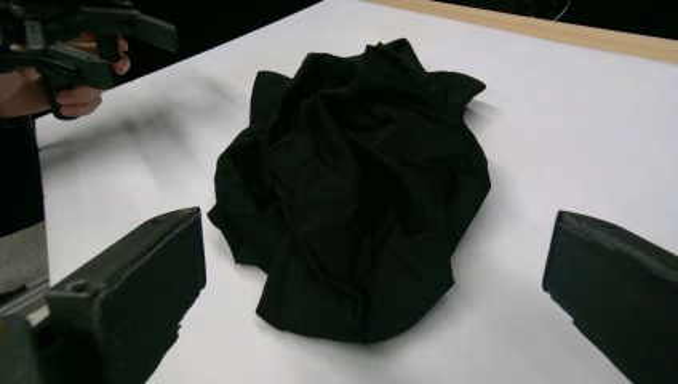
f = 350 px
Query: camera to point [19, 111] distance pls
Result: About 336mm.
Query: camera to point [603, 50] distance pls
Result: About 337mm.
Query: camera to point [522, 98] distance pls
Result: About 306mm.
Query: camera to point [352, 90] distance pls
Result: About 237mm.
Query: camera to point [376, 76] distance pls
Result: About 234mm.
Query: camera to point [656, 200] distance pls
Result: About 209mm.
